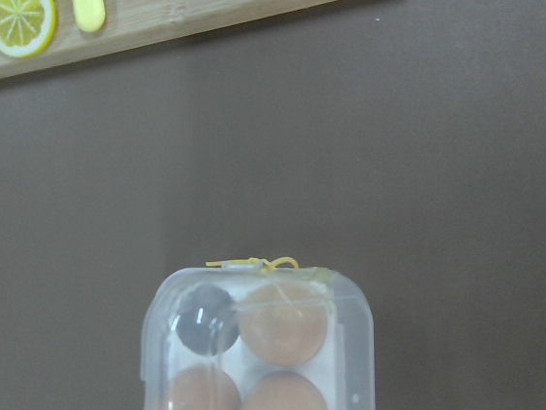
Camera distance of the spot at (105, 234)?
The depth is 307mm.
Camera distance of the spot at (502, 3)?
The depth is 251mm.
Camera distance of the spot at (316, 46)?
The depth is 278mm.
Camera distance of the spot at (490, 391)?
The depth is 233mm.
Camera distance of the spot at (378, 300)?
The depth is 253mm.
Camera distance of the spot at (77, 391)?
The depth is 300mm.
